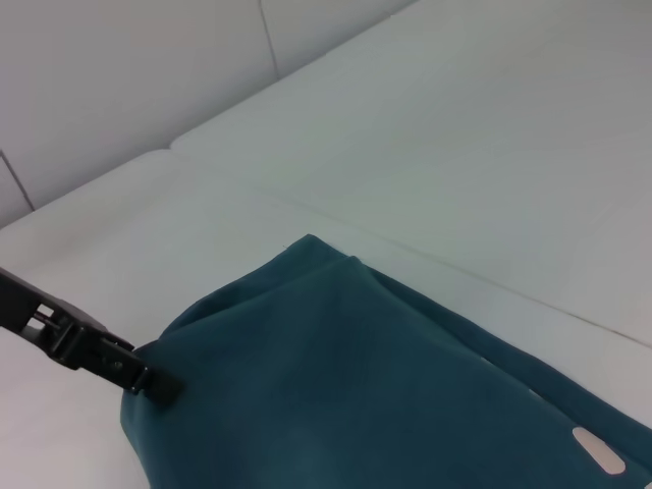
Query: how far is point (460, 54) from point (460, 414) in real life
Answer in a sentence.
Result: The distance of point (460, 414) from point (460, 54) is about 0.593 metres.
Query: From the camera, how far is point (436, 246)? Answer in a sentence.
Result: The estimated depth of point (436, 246) from the camera is 0.511 metres.
Query: Find which of point (603, 443) and point (179, 346) lies farther from the camera. Answer in a sentence.
Result: Of point (603, 443) and point (179, 346), the more remote from the camera is point (179, 346).
Query: Need the farther of point (460, 54) and point (606, 397) from the camera. Answer in a sentence.
Result: Of point (460, 54) and point (606, 397), the camera is farther from point (460, 54).
Query: Depth reading at point (181, 345)? Answer in a sentence.
Result: The camera depth at point (181, 345) is 0.464 metres.
Query: Distance of point (460, 414) from the lens? Answer in a sentence.
Result: From the viewpoint of this photo, point (460, 414) is 0.368 metres away.
Query: Between point (179, 346) and point (603, 443), what's the distance? Answer in a sentence.
Result: The real-world distance between point (179, 346) and point (603, 443) is approximately 0.291 metres.
